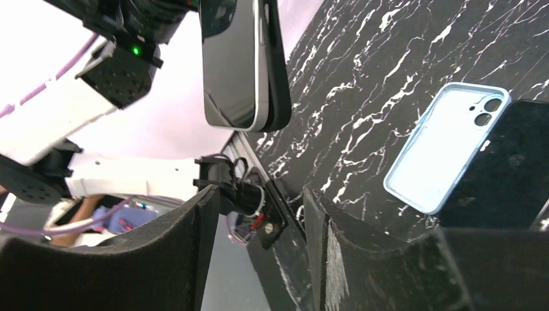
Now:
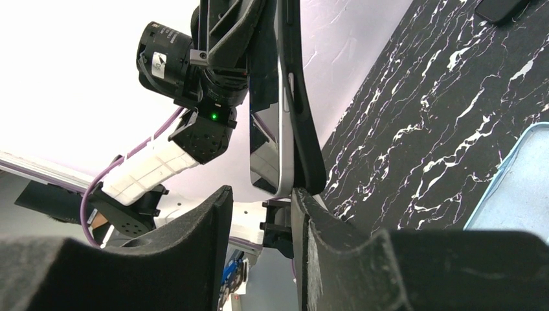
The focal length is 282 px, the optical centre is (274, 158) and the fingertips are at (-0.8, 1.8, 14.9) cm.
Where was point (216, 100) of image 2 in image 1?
[139, 31]
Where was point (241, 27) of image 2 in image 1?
out of view
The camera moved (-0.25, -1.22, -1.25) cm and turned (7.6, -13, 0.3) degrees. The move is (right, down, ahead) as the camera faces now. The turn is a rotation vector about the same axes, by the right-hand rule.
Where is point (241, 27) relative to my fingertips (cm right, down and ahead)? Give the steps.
Same point in image 1: out of view, so can't triangulate
Estimated depth ≈ 17.4 cm
Right of the camera = (x - centre x) · depth / focal length = (241 - 274) · 17.4 / 282 = -2.0 cm
Down from the camera = (y - centre y) · depth / focal length = (27 - 158) · 17.4 / 282 = -8.1 cm
Offset = (right, down, depth) - fingertips = (-2.0, -8.1, 17.4) - (-0.8, 1.8, 14.9) = (-1.2, -9.9, 2.5) cm
If I closed now, would that point be between the fingertips? no
